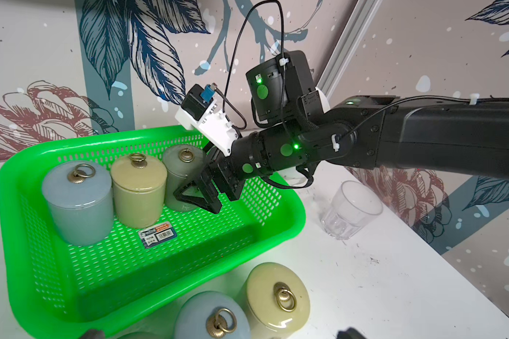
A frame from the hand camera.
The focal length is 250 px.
Pulling the olive tea canister at pixel (139, 172) to centre it in the picture: is the leading edge its left or right side?
=> Right
If a vertical line is drawn on the image halfway between the blue-grey canister at pixel (76, 187) and the green canister at pixel (183, 158), is the green canister at pixel (183, 158) to its right or left?
=> Right
To remove the olive tea canister at pixel (139, 172) from the shot by discarding one half, left or right, which half goes?
=> Left
If a plate must go to the left of both the blue-grey canister at pixel (76, 187) and the green canister at pixel (183, 158) in the image, which one must it go beside, the blue-grey canister at pixel (76, 187) or the green canister at pixel (183, 158)?
=> The blue-grey canister
